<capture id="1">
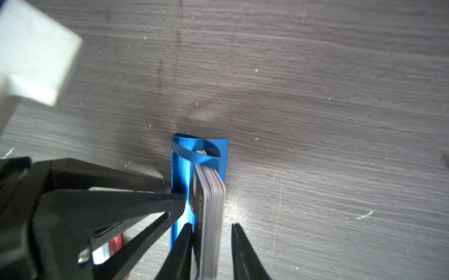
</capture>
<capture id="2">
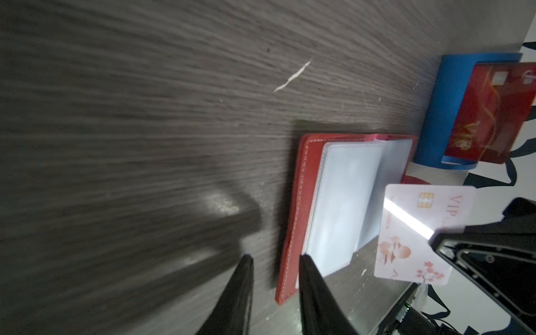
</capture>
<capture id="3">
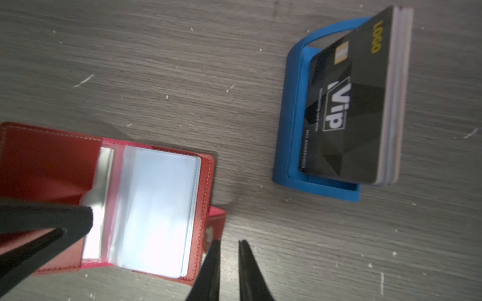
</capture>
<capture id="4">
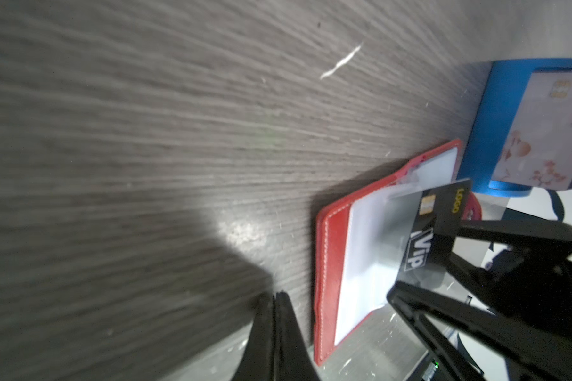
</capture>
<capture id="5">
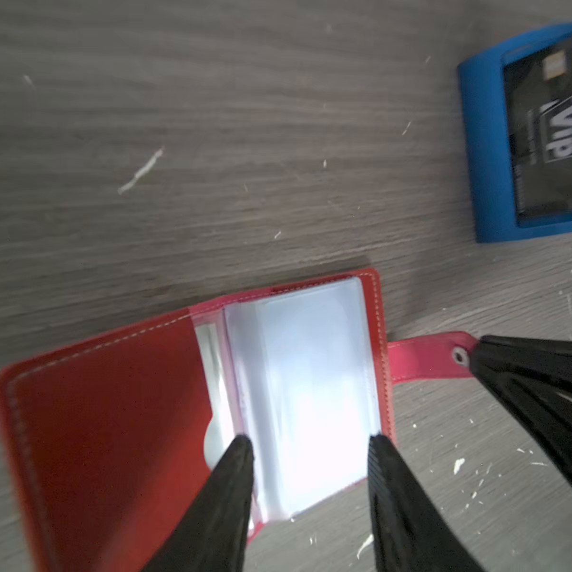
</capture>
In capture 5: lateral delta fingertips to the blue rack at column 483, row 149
0.112 m right.
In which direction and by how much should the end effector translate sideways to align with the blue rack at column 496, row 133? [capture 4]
0.194 m right.
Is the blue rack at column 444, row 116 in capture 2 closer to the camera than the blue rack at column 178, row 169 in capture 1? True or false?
False.
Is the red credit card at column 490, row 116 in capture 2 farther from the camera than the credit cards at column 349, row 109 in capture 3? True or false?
True.
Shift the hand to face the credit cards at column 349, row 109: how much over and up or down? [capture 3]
0.072 m right / 0.063 m up.
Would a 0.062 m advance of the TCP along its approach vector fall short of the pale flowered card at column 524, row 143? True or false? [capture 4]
True.
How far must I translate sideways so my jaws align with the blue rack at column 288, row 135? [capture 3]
0.045 m right.
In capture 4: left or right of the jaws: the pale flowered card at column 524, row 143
Right.
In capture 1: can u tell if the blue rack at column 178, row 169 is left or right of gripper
Left.
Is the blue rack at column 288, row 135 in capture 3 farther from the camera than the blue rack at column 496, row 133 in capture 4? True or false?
False.
